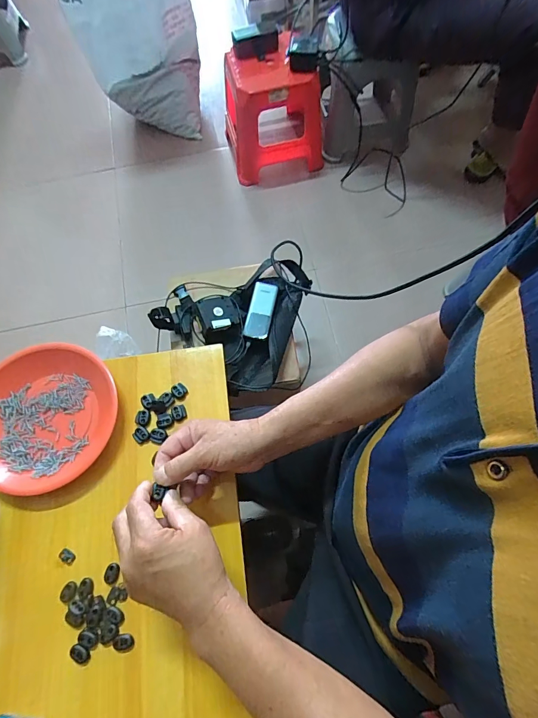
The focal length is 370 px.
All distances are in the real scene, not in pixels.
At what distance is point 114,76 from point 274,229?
740mm

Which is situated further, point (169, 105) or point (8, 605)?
point (169, 105)

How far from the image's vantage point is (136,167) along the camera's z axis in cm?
148.4

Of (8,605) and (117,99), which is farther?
(117,99)

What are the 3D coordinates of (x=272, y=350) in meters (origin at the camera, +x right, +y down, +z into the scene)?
(0.009, -0.013, 0.797)

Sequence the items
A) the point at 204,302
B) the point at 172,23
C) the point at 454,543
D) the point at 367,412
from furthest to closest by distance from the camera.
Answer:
the point at 172,23, the point at 204,302, the point at 367,412, the point at 454,543

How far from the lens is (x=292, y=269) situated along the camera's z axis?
906 mm

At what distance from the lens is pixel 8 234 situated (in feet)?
5.254

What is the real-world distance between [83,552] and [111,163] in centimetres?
147.6

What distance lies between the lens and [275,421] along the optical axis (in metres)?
0.393

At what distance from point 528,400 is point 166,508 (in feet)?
1.039

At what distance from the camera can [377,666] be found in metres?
0.396

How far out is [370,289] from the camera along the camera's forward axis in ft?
4.385

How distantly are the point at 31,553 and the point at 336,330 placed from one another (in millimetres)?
868

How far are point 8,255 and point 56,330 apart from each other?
742mm

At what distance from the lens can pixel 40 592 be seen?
406 mm

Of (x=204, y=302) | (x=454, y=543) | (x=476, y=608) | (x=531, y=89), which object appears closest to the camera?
(x=476, y=608)

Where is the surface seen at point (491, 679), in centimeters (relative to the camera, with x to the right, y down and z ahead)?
(12.0, 17.3, 18.2)

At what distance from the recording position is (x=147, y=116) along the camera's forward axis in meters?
1.486

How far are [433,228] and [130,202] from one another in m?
1.171

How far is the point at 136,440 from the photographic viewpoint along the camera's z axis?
1.543 ft

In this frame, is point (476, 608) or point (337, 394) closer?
point (476, 608)

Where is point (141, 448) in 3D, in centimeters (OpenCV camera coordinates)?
(-16.5, 11.9, 46.8)
